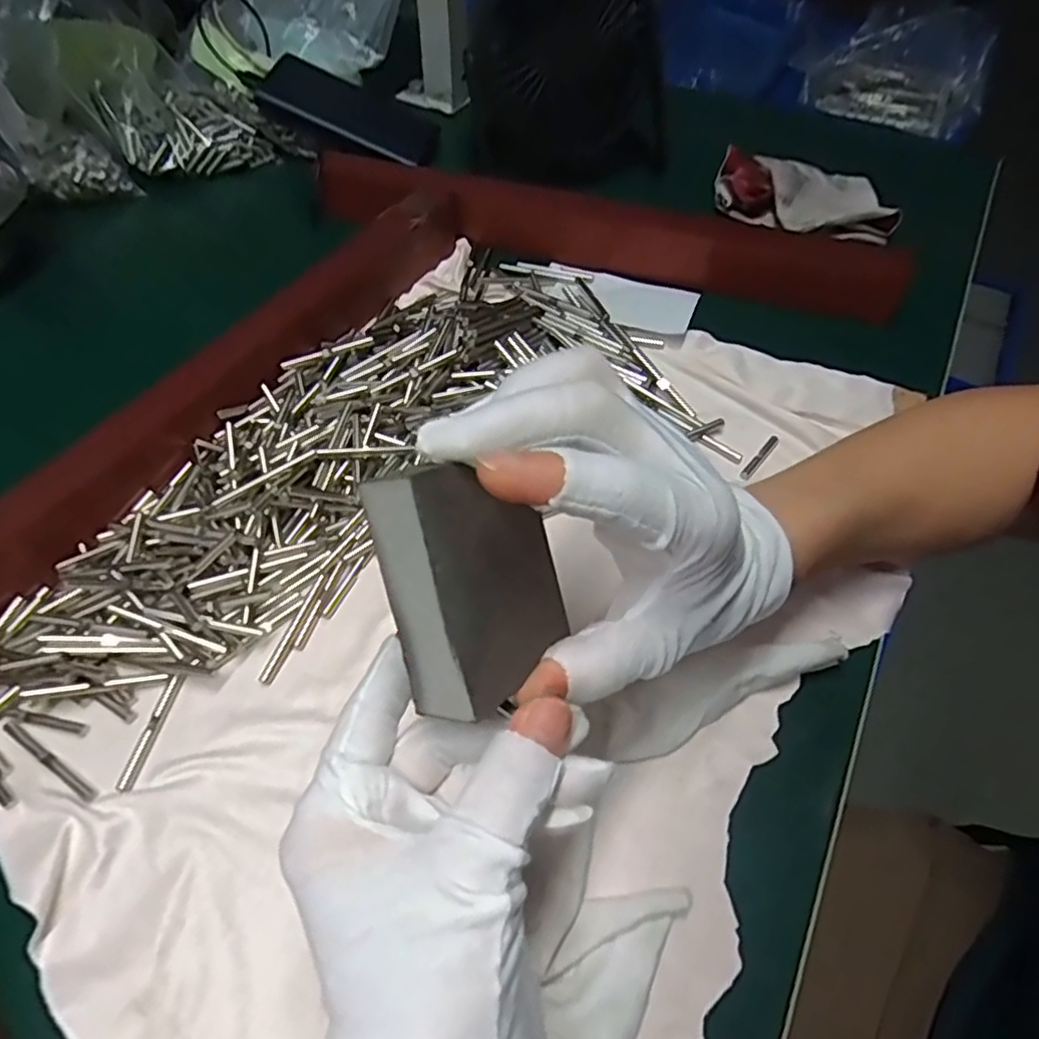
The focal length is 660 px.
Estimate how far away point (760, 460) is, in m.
0.353
